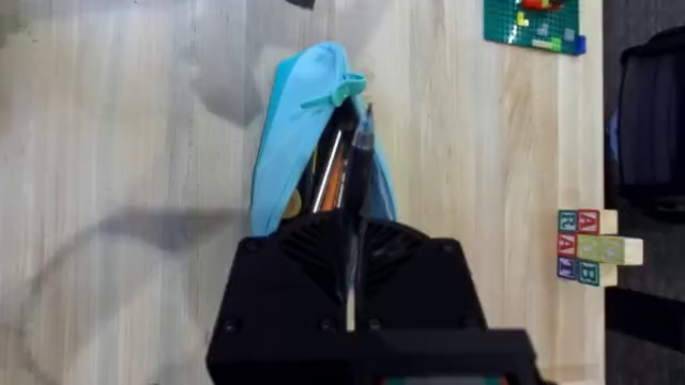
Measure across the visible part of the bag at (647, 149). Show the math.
Physical size ≈ 51.3 cm
Endpoints: (647, 43), (647, 208)
Size in pixels = 208 - 43 = 165 px
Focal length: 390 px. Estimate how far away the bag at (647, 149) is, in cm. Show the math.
Distance = focal length * physical size / size in pixels = 390 * 51.3 / 165 = 121.3 cm
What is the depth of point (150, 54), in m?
0.352
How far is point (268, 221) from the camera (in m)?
0.293
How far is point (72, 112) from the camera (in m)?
0.329
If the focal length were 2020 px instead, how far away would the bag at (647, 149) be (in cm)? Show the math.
Distance = focal length * physical size / size in pixels = 2020 * 51.3 / 165 = 628.0 cm
